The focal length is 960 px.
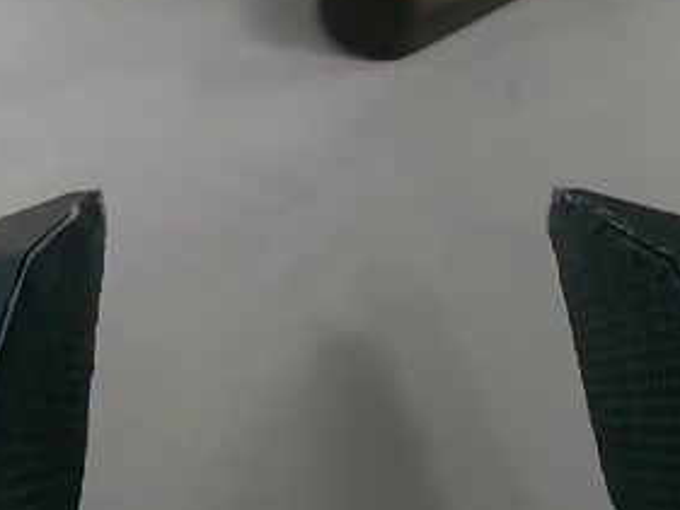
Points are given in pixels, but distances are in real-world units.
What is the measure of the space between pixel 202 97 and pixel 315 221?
0.112 feet

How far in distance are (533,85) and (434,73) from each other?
17 millimetres

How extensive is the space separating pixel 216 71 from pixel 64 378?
9.1 cm

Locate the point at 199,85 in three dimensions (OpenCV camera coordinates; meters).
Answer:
(-0.024, -0.029, 0.161)

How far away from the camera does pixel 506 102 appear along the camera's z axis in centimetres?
16.1

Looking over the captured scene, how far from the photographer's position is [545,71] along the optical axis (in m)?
0.166

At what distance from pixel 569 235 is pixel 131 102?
0.271 feet

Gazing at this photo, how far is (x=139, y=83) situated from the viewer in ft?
0.529

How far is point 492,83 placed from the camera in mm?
164

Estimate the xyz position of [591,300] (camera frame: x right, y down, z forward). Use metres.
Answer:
(0.025, 0.004, 0.101)

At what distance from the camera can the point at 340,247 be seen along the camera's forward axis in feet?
0.454

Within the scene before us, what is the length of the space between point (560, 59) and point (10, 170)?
95mm

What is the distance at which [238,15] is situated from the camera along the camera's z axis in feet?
0.569

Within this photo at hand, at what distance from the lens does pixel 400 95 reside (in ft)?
0.530

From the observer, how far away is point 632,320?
0.291 feet

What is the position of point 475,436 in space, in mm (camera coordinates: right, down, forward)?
(16, 21, 119)

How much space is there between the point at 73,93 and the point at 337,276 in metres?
0.060

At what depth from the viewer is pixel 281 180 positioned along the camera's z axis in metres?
0.148
